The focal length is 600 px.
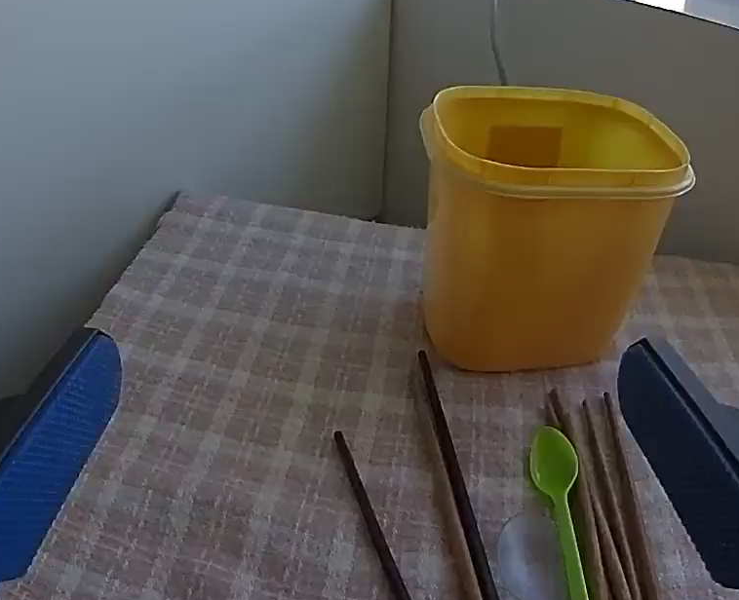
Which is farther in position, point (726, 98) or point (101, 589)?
point (726, 98)

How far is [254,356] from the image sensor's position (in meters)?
0.36

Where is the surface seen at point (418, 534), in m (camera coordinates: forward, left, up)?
(0.269, -0.023, -0.112)

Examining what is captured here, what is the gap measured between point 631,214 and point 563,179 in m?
0.05

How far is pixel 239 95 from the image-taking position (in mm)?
491

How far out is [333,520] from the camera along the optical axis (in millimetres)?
273

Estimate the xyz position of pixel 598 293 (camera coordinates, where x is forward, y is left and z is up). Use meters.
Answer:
(0.314, -0.125, 0.000)

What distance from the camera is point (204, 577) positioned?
0.794ft

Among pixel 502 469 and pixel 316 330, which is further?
pixel 316 330

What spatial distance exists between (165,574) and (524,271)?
22.6 centimetres

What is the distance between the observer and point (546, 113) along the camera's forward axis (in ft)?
1.16

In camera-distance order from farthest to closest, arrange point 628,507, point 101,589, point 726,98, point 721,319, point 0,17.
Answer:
1. point 726,98
2. point 721,319
3. point 0,17
4. point 628,507
5. point 101,589

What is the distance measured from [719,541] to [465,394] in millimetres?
269

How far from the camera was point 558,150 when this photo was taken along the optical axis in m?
0.37

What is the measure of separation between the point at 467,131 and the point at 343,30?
272mm

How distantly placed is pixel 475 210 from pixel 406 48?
399mm

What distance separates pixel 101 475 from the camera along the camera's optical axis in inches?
10.88

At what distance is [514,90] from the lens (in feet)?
1.13

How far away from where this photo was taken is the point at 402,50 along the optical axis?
612 millimetres

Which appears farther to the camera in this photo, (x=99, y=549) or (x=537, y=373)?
(x=537, y=373)

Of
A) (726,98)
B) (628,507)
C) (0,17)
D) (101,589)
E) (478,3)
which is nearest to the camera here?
(101,589)

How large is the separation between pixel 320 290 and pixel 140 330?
0.12 metres

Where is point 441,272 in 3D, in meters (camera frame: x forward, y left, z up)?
(0.325, -0.039, 0.015)
